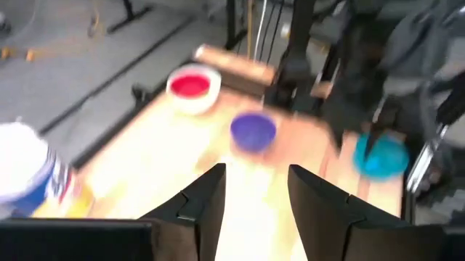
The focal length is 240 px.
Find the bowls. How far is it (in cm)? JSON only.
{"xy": [253, 132], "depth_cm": 60.5}
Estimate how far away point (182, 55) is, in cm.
234.7
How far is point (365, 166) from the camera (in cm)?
57.7
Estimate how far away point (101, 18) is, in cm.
280.4
